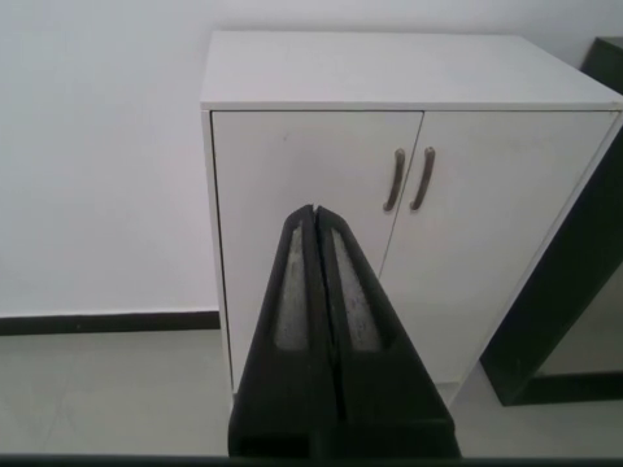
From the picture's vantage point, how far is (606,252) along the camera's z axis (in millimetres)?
754

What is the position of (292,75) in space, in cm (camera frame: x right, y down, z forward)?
(-2.3, -19.1, 52.4)

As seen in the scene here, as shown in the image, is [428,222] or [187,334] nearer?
[428,222]

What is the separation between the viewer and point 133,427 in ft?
3.12

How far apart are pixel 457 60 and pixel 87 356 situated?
1.05 m

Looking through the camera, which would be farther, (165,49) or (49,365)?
(49,365)

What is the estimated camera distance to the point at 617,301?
821 millimetres

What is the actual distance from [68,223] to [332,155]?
0.65 meters

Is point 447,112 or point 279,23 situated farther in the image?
point 279,23

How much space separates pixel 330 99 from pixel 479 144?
0.20 m

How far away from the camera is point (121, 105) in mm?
731

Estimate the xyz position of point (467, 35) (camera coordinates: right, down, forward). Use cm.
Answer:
(25.5, -32.4, 72.8)

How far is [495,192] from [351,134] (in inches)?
9.15

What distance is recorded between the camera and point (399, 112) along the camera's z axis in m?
0.50

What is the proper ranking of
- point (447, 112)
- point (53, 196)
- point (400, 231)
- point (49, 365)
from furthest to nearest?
point (49, 365), point (53, 196), point (400, 231), point (447, 112)

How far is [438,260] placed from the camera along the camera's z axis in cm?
68.0

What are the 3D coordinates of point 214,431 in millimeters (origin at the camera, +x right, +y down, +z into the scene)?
(-222, 454, 968)

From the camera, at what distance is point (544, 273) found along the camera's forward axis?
0.90 m

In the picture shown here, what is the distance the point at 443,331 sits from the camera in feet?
2.67

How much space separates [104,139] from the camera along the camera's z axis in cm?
76.5

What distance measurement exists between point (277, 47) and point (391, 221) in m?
0.29

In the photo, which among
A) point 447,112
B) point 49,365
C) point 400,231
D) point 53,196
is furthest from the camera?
point 49,365

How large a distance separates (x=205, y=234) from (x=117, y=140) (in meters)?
0.27
